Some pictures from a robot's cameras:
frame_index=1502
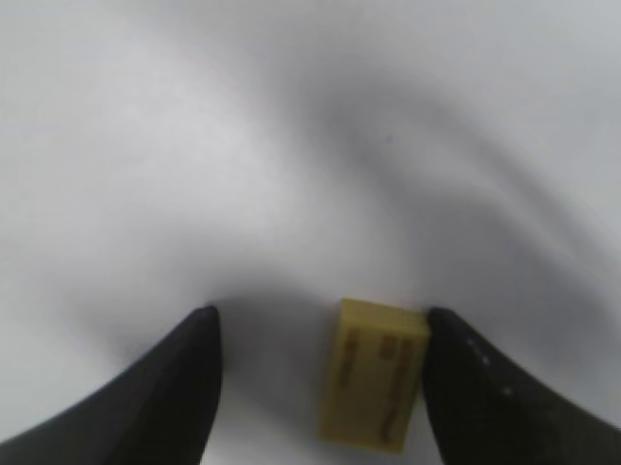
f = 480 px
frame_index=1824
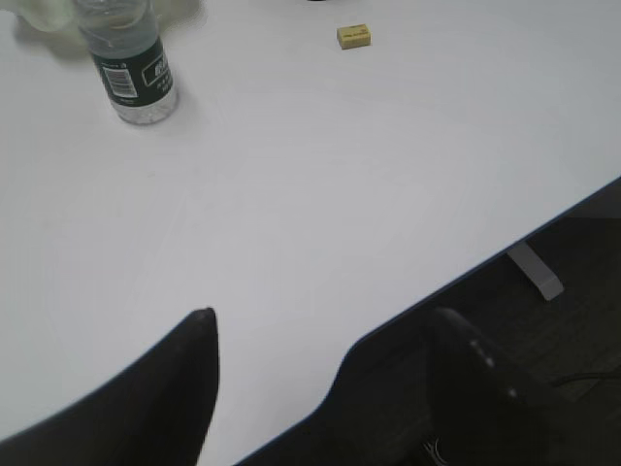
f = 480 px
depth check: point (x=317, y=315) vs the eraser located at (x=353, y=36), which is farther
eraser located at (x=353, y=36)
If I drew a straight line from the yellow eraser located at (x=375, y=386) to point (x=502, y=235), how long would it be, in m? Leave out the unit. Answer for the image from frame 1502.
0.05
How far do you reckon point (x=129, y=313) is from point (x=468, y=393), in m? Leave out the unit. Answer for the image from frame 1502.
0.08
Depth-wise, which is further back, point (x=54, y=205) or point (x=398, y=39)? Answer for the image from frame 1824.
point (x=398, y=39)
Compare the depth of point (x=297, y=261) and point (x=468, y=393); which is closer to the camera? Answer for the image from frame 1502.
point (x=468, y=393)
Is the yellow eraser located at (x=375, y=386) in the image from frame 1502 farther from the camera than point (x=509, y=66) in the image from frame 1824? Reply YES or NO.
NO
